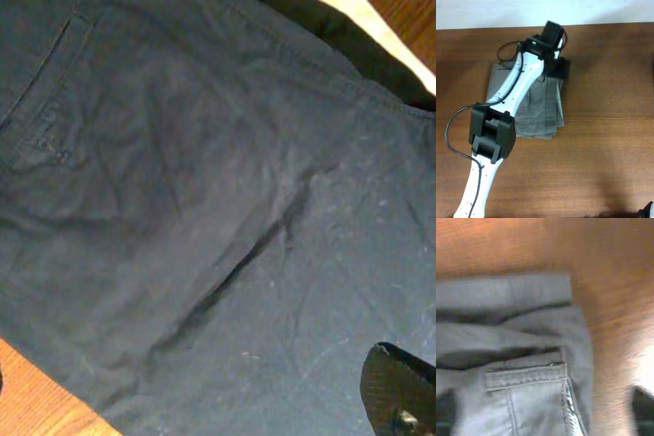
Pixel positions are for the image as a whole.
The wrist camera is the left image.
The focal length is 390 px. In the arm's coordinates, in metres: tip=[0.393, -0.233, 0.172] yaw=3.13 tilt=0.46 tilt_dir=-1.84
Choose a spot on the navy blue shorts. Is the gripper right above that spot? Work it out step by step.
Navy blue shorts: at (196, 193)
Going straight down, the gripper lands at: (150, 272)
Offset right in the image ≈ 0.029 m
Offset up in the image ≈ 0.052 m
Image right, in the arm's axes = (cos(yaw), sin(yaw)) = (cos(3.13), sin(3.13)) = (-1.000, 0.012)
Image up, in the arm's axes = (-sin(yaw), cos(yaw)) = (-0.012, -1.000)
Move = offset right × image right + offset up × image up = 0.029 × (-1.000, 0.012) + 0.052 × (-0.012, -1.000) = (-0.030, -0.052) m
Target = tip + move = (0.393, -0.233) + (-0.030, -0.052) = (0.363, -0.285) m
Length of the move = √((-0.030)² + (-0.052)²) = 0.060 m
Lined up (within 0.02 m)? 0.060 ≥ 0.02, so no
